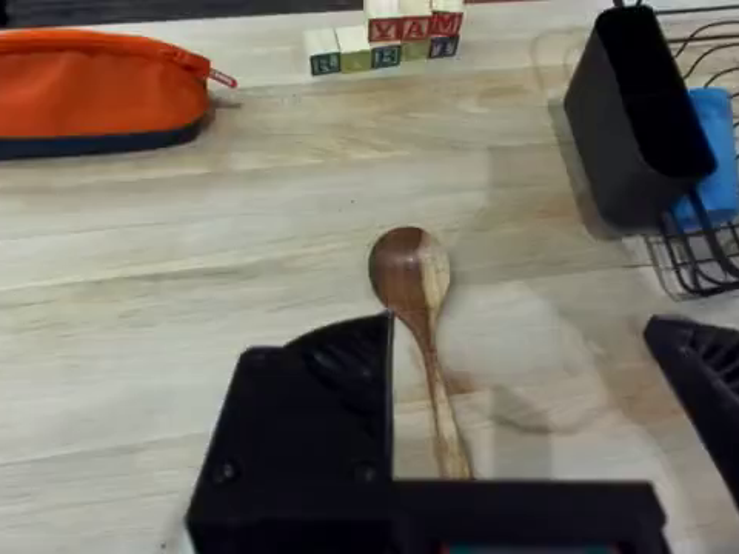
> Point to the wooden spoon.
[411, 276]
